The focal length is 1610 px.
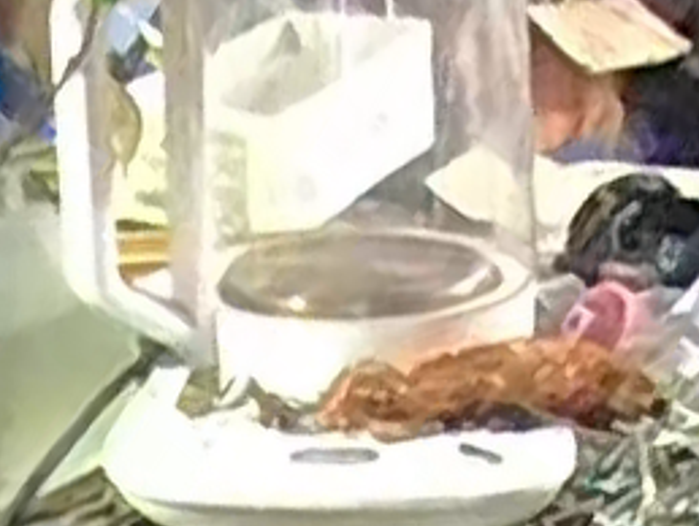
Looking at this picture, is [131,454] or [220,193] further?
[220,193]

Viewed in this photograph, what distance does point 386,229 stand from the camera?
28.70 inches

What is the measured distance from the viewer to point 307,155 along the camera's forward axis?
710mm

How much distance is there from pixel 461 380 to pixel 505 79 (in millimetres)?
158

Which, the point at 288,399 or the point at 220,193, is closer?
the point at 288,399

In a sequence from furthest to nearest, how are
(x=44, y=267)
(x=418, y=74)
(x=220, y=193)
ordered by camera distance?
(x=220, y=193) > (x=418, y=74) > (x=44, y=267)

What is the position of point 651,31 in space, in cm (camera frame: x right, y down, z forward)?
(34.8, -26.6, 190.1)

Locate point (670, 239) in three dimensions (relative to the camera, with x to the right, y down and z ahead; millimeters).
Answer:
(130, -9, 666)

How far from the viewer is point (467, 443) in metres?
0.562

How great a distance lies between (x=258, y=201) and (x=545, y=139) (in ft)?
3.884

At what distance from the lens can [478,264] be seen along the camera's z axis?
652 mm

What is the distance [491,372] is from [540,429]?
0.089ft

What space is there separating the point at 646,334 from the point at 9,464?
0.244 m

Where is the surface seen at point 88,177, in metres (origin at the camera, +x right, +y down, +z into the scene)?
(-0.095, -0.031, 0.586)

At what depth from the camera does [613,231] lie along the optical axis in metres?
0.678

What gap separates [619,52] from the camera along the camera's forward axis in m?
1.882

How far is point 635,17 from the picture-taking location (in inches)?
74.68

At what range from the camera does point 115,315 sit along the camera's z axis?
60.1 cm

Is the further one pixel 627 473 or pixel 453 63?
pixel 453 63

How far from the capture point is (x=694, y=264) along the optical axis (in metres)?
0.651

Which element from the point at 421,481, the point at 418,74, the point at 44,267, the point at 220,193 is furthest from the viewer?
the point at 220,193

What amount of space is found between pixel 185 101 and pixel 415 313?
11.8 cm
